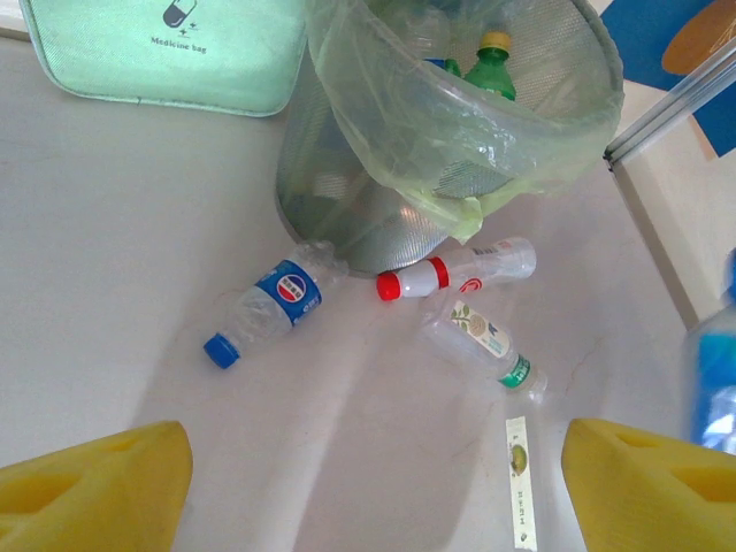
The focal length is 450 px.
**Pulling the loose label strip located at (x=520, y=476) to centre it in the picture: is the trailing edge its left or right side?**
right

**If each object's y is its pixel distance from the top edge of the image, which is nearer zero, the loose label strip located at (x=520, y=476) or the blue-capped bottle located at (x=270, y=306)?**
the blue-capped bottle

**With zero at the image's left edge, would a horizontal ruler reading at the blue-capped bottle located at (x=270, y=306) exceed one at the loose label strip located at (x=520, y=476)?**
no

